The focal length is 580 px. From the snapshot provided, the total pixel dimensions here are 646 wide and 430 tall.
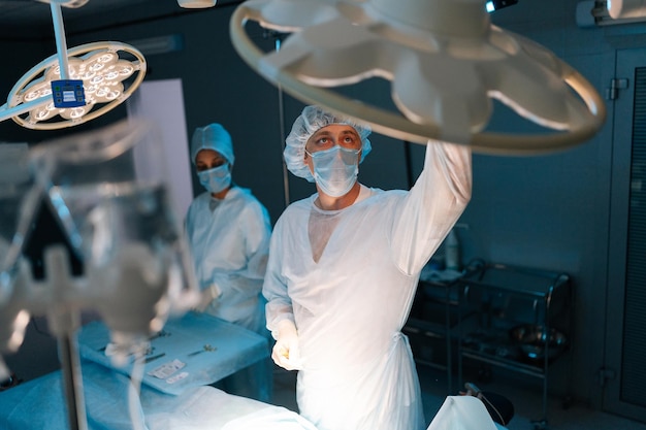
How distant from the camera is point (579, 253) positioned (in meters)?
3.45

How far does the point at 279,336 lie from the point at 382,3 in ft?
4.94

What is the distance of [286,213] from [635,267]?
7.24 feet

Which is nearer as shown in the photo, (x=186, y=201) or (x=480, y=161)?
(x=480, y=161)

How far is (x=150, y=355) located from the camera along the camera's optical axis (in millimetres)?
2506

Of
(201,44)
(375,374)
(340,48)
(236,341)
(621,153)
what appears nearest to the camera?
(340,48)

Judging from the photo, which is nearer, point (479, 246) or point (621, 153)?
point (621, 153)

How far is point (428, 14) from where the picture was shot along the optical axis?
0.71 metres

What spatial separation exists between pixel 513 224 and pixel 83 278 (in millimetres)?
3361

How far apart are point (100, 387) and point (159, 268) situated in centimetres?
194

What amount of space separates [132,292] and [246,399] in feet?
5.41

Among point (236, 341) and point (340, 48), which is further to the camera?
point (236, 341)

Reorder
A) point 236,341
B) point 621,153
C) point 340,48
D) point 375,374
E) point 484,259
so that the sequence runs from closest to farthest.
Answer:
point 340,48 → point 375,374 → point 236,341 → point 621,153 → point 484,259

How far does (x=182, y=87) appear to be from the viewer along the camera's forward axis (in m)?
5.42

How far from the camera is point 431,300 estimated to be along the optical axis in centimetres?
410

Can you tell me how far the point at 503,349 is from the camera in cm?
347

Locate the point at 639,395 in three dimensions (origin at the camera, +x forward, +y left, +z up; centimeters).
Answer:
(338, -184, -105)

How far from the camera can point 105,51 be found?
1.91 meters

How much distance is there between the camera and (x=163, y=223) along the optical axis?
0.68 meters

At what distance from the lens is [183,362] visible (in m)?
2.42

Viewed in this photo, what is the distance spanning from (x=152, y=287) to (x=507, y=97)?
0.46 metres

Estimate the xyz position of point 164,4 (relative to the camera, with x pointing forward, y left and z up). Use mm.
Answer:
(5133, 1395, 1854)

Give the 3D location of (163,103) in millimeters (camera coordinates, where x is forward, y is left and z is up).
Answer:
(5891, 1611, 1126)
